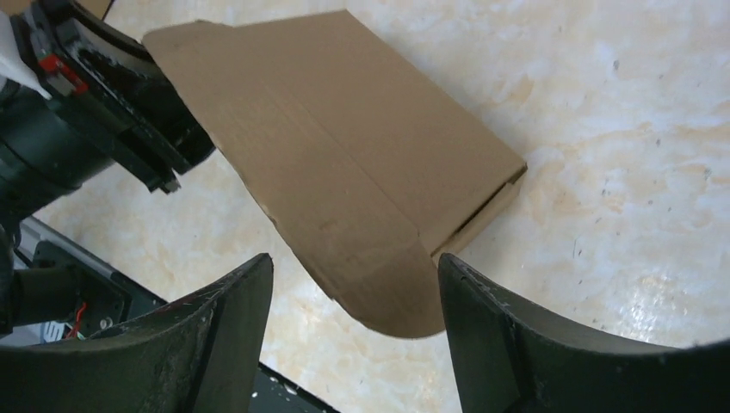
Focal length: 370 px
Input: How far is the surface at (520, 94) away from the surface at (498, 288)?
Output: Approx. 0.200 m.
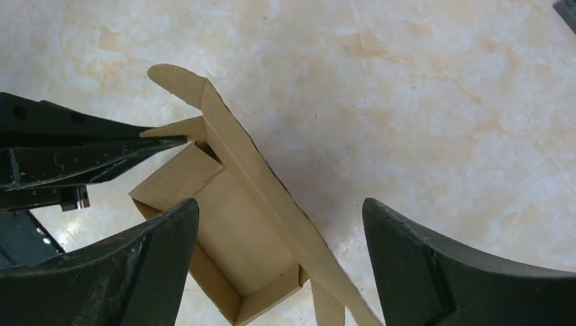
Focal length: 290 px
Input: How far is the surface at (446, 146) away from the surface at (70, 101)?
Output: Approx. 0.465 m.
